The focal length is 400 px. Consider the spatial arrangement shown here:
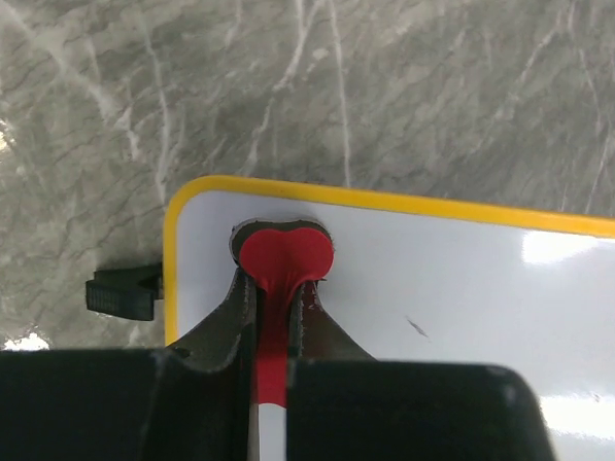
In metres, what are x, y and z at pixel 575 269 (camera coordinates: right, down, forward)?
(0.083, 0.012, 0.125)

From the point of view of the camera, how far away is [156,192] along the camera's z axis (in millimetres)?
190

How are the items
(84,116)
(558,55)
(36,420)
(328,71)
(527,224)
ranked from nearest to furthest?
(36,420) < (527,224) < (84,116) < (328,71) < (558,55)

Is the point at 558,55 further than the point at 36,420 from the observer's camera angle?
Yes

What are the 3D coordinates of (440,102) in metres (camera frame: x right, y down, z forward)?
(0.087, -0.084, 0.265)

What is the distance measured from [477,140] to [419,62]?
0.254ft

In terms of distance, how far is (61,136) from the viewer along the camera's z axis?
6.53 inches

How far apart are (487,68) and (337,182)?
0.142m

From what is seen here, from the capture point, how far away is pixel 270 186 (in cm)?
14.8

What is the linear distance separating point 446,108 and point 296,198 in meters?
0.171

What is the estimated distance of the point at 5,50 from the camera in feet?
0.495

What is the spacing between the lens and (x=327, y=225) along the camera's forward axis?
0.145m

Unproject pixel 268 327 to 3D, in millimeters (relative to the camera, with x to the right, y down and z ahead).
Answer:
(-13, 33, 136)

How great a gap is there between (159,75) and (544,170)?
31.1cm

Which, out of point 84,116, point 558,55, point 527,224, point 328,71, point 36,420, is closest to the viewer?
point 36,420

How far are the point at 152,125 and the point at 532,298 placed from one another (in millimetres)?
168

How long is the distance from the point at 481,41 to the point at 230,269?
0.771 ft

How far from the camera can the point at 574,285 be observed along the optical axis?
12.6 centimetres

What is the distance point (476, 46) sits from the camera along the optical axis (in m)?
0.270

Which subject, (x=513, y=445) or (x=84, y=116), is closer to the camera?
(x=513, y=445)

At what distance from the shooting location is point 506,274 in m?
0.131

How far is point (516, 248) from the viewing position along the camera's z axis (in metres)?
0.129

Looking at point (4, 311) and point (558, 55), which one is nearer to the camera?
point (4, 311)
